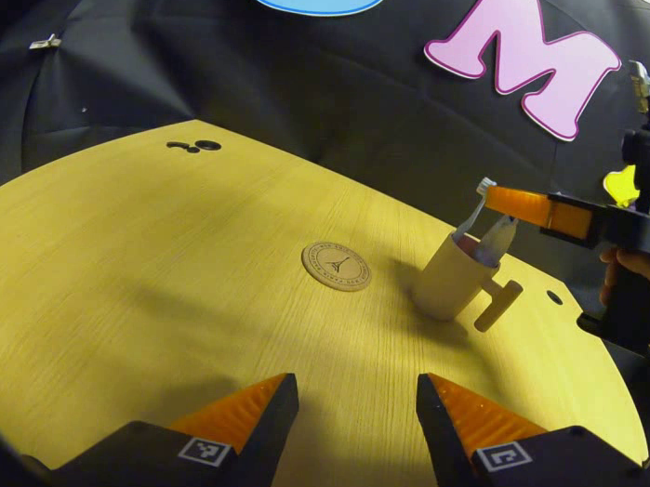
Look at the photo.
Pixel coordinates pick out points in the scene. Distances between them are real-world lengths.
<question>Tell me how far it is between the spot at (263, 201) and the spot at (208, 200). Round it.</question>
<answer>3 inches</answer>
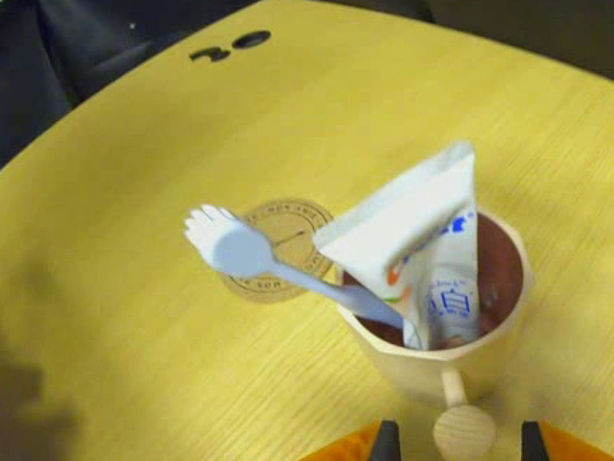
<question>Tell me how far it is between the spot at (395, 96) and the spot at (241, 286).
Options: 26 inches | 15 inches | 9 inches | 5 inches</question>
<answer>9 inches</answer>
